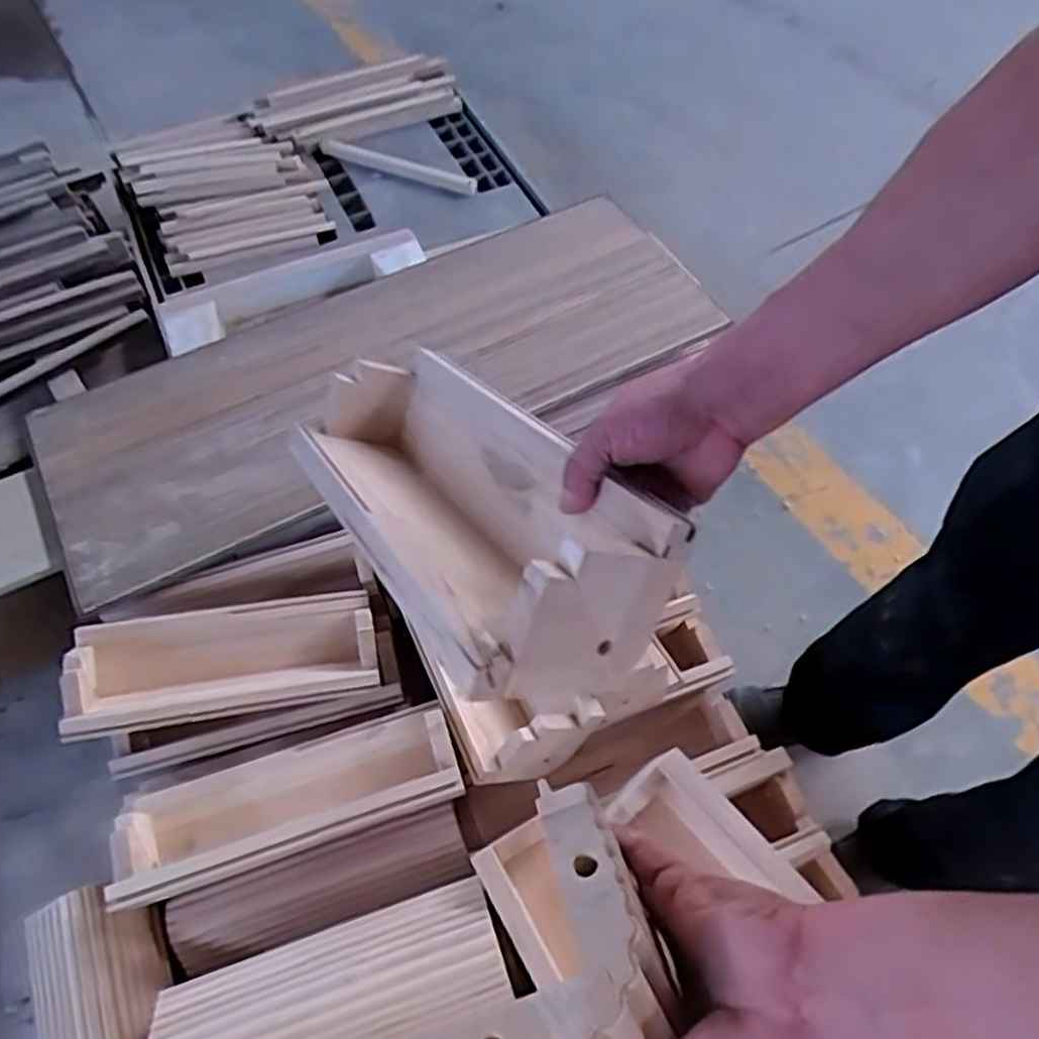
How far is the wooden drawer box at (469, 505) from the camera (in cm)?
55.8
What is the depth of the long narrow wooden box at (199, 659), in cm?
97.8
